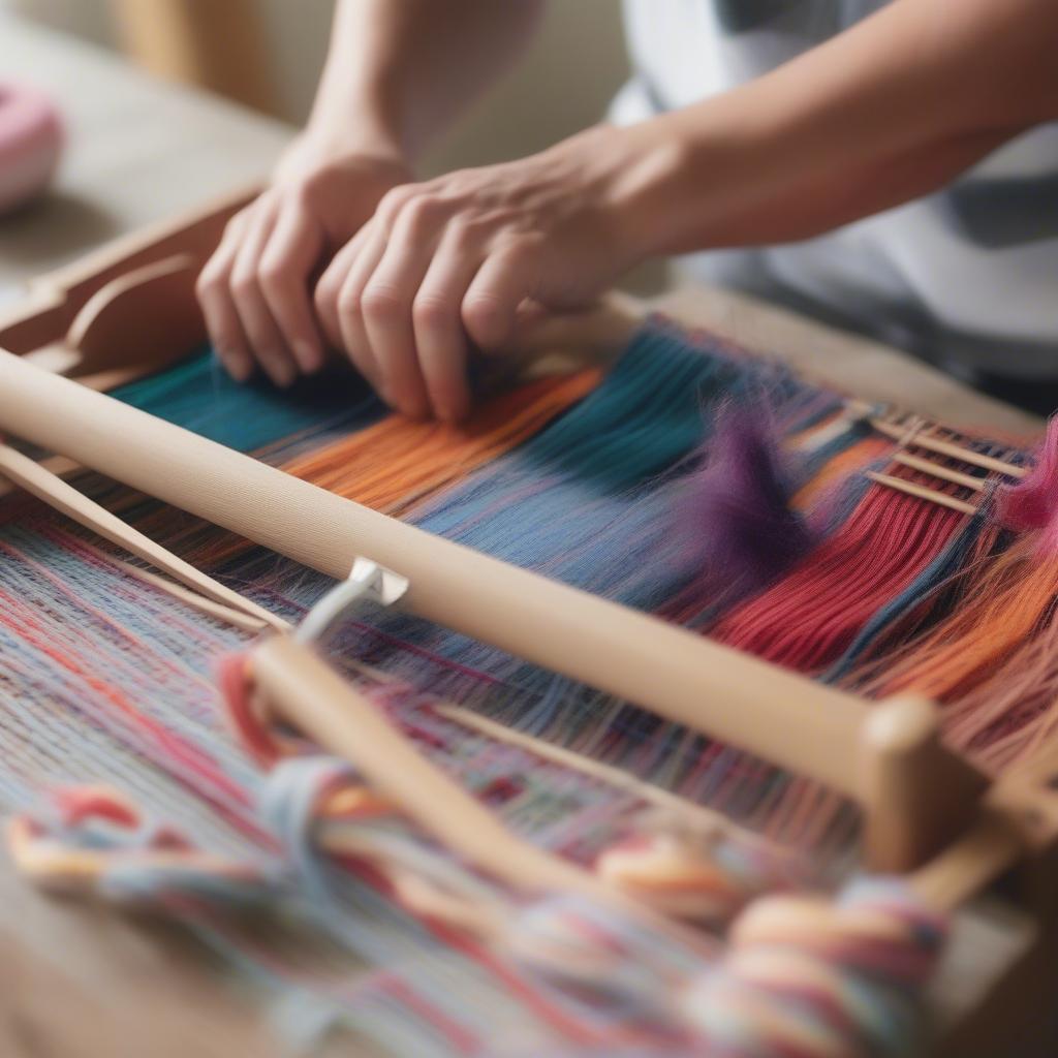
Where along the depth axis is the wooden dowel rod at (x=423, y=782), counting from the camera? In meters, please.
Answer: approx. 0.655 m
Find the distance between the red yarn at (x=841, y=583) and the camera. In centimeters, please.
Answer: approx. 77.5 cm
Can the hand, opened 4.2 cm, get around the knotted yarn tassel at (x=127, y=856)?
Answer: yes
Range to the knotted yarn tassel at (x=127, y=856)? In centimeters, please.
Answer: approx. 65.7 cm
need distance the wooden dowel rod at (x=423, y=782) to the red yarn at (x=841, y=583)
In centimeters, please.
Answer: approx. 19.9 cm
